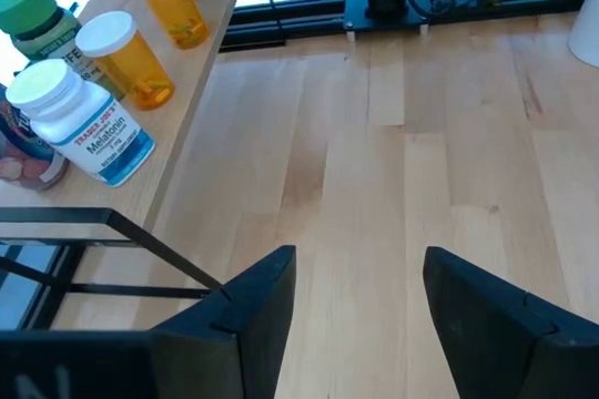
Prompt: How far ahead of the fingertips is the white cap at (49, 79), measured along the gripper's pointing direction? Roughly is fine.
Response: 129 mm

Prompt: How far ahead of the fingertips is the orange bottle at (186, 29), measured along the gripper's pointing direction? Roughly is fine.
Response: 268 mm

Prompt: Does reaching the white cap at (49, 79) mean moving the hand left or right?
Response: left

